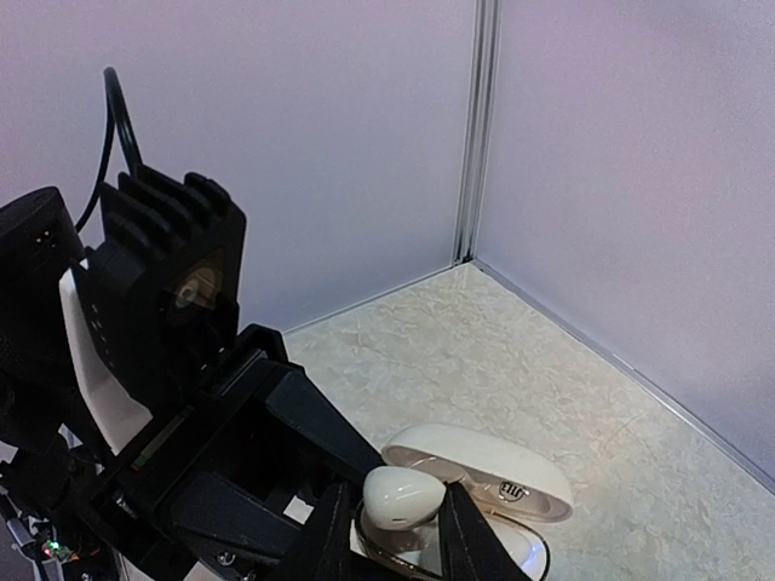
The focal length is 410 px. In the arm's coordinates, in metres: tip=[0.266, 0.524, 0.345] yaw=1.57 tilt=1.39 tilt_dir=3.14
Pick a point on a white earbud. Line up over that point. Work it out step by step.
White earbud: pixel (402, 496)
Going straight down, the gripper lands at: (394, 501)
Error right in the image: about 0.002 m
Error up in the image: about -0.001 m
Image right, in the arm's axes = (cos(yaw), sin(yaw)) = (cos(1.57), sin(1.57)) = (0.001, 1.000)
Image up, in the arm's axes = (-sin(yaw), cos(yaw)) = (-1.000, 0.001)
Move = error right * image right + error up * image up = 0.002 * (0.001, 1.000) + (-0.001) * (-1.000, 0.001) = (0.001, 0.002) m
New position = tip + move = (0.266, 0.524) + (0.001, 0.002) = (0.267, 0.526) m
Length of the move = sqrt(0.001^2 + 0.002^2) = 0.002 m
Already lined up (within 0.02 m)? 0.002 < 0.02, so yes
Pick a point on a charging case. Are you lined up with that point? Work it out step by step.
Charging case: pixel (512, 483)
Going straight down, the gripper lands at: (394, 501)
Error right in the image: about 0.029 m
Error up in the image: about 0.000 m
Image right, in the arm's axes = (cos(yaw), sin(yaw)) = (cos(1.57), sin(1.57)) = (0.001, 1.000)
Image up, in the arm's axes = (-sin(yaw), cos(yaw)) = (-1.000, 0.001)
Move = error right * image right + error up * image up = 0.029 * (0.001, 1.000) + 0.000 * (-1.000, 0.001) = (0.000, 0.029) m
New position = tip + move = (0.266, 0.524) + (0.000, 0.029) = (0.266, 0.553) m
Length of the move = sqrt(0.000^2 + 0.029^2) = 0.029 m
Lined up (within 0.02 m)? 0.029 >= 0.02, so no
